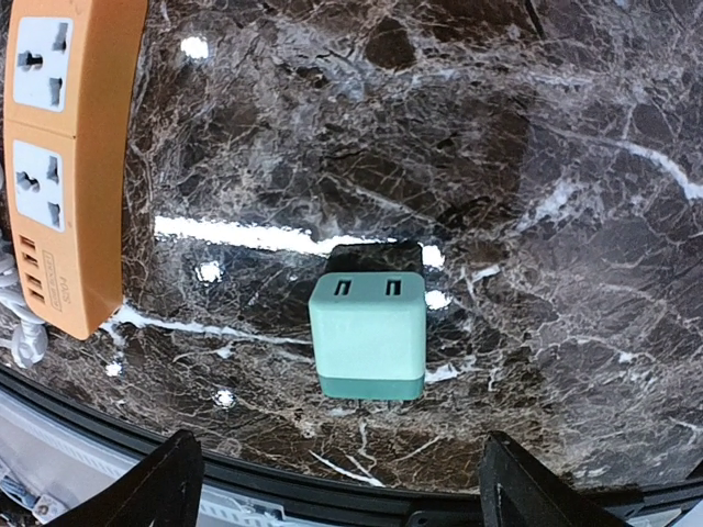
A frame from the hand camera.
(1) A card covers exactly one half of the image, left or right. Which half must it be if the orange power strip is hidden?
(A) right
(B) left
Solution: (B) left
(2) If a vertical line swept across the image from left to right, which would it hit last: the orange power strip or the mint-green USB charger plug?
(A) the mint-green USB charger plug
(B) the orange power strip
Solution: (A) the mint-green USB charger plug
